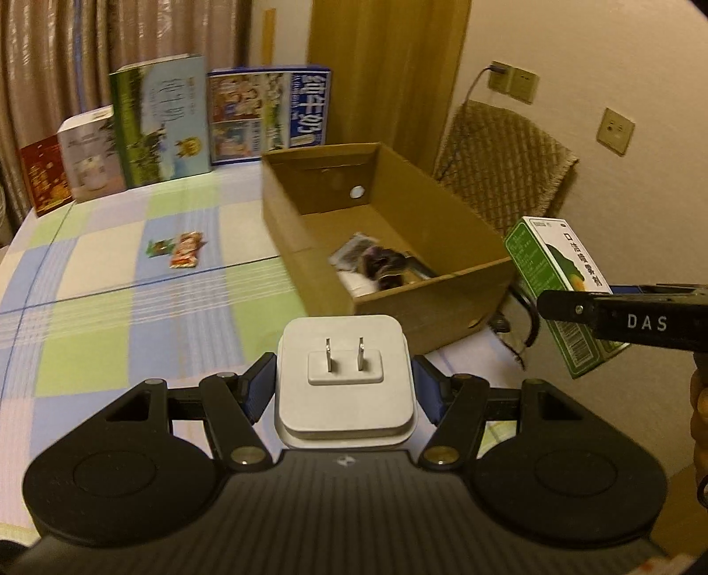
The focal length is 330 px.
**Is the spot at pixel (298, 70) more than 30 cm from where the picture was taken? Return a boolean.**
true

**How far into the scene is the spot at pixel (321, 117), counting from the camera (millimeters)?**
705 mm

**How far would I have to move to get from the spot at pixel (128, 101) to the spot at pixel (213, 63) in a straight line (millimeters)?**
987 mm

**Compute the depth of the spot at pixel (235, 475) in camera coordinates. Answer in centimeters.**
5.3 cm

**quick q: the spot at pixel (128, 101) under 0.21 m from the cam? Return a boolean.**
false

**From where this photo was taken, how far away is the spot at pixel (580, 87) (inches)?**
20.9 in

